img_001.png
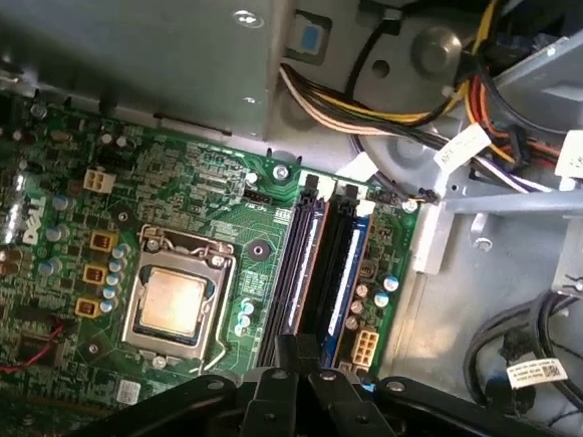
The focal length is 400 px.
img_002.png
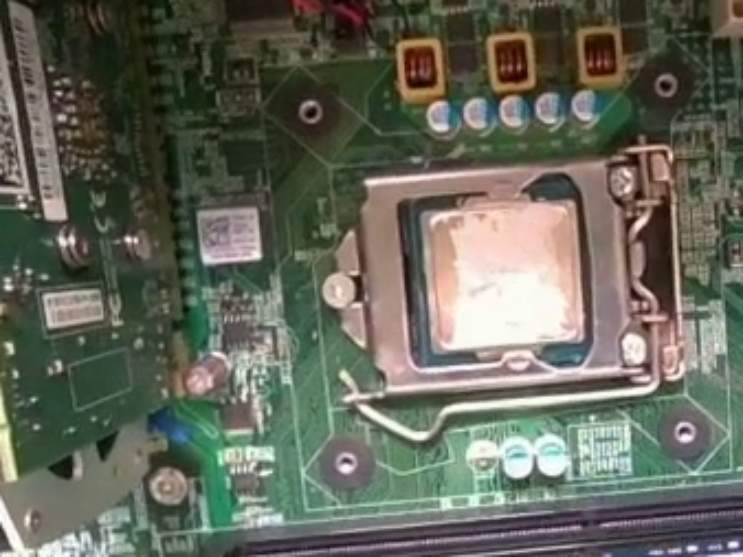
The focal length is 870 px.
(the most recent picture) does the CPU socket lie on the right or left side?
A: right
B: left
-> A
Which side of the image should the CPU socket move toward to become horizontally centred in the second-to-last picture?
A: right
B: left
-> A
